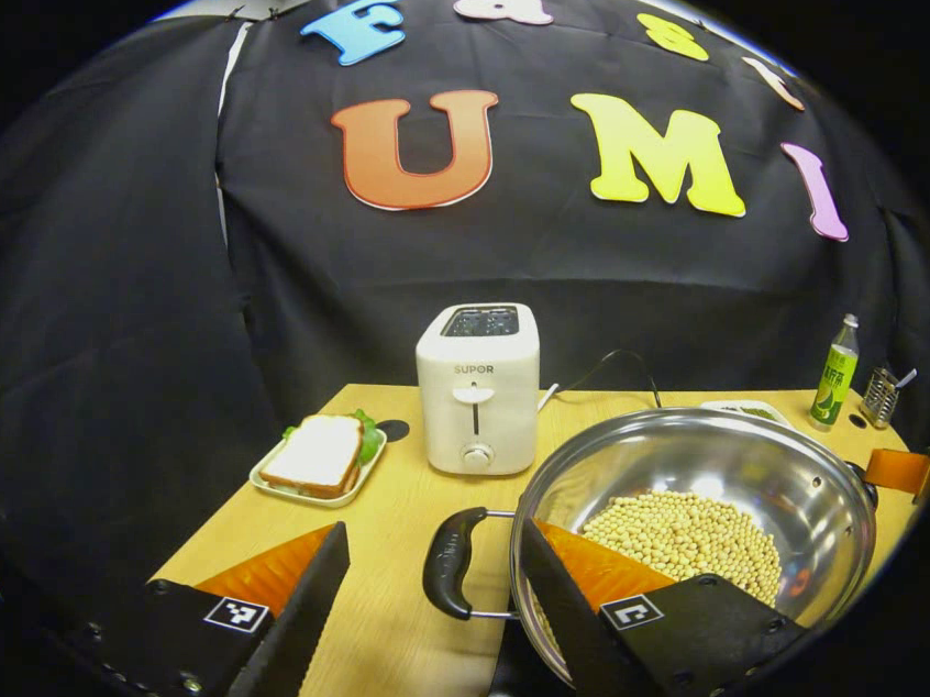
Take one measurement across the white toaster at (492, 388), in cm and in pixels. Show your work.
Actual size ≈ 10.6 cm
Opposite edges: (420, 388), (539, 388)
Size in pixels = 539 − 420 = 119 px
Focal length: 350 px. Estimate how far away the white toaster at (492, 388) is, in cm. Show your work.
Distance = focal length × actual size / size in pixels = 350 × 10.6 / 119 = 31.2 cm
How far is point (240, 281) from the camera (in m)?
0.61
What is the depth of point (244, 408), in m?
0.65
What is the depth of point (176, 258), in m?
0.47
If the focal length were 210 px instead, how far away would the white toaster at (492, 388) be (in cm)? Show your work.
Distance = focal length × actual size / size in pixels = 210 × 10.6 / 119 = 18.7 cm
